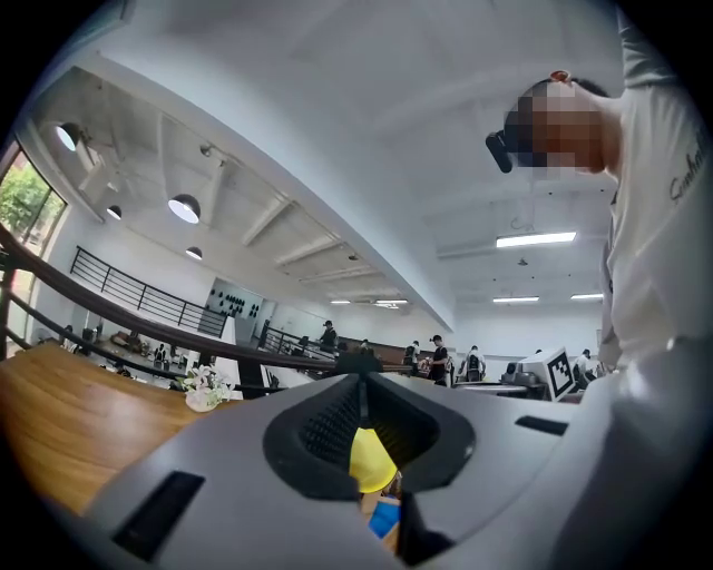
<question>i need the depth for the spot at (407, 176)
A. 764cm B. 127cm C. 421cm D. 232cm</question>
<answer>D</answer>
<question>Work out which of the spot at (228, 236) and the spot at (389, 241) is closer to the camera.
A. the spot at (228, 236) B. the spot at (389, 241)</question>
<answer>B</answer>
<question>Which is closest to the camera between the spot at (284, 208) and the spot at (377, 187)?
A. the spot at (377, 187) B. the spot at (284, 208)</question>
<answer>A</answer>
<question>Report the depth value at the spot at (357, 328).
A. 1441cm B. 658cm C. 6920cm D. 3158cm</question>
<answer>B</answer>
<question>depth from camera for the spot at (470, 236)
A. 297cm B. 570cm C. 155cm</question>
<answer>A</answer>
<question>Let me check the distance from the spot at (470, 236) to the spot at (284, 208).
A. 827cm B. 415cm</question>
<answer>B</answer>
